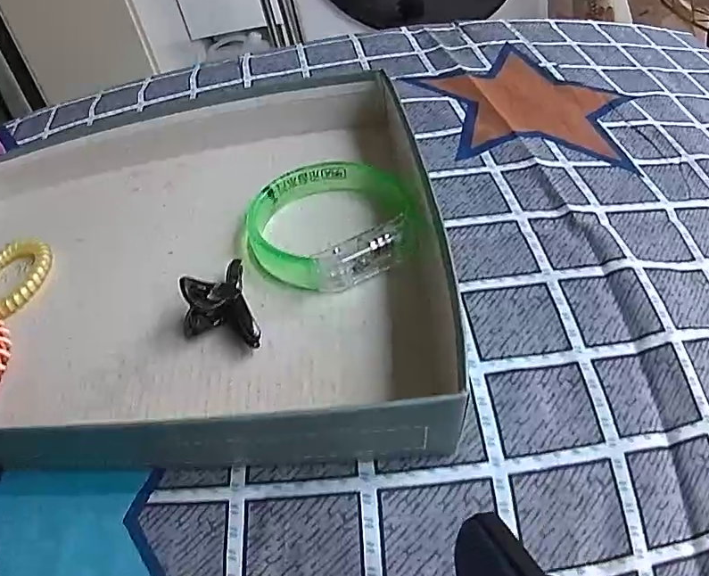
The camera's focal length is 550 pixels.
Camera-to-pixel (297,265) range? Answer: 0.215 m
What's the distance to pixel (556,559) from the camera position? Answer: 0.144 m
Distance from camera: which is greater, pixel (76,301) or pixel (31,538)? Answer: Pixel (76,301)
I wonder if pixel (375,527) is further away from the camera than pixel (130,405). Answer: No
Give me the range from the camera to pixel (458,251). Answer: 0.235 m
